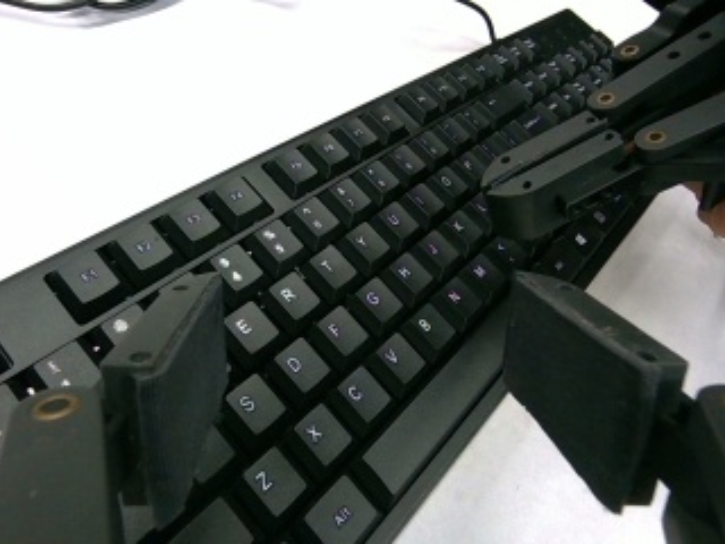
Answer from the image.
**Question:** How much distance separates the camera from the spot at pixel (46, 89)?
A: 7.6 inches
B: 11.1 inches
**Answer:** A: 7.6 inches

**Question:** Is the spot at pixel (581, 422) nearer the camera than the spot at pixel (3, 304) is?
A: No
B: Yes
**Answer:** B: Yes

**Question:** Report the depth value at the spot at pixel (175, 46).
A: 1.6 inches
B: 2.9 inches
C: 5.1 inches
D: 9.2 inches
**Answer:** D: 9.2 inches

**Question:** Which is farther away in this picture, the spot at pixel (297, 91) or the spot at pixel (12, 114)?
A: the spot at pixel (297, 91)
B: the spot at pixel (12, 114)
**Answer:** A: the spot at pixel (297, 91)

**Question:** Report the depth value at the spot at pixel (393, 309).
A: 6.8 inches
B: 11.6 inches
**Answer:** A: 6.8 inches

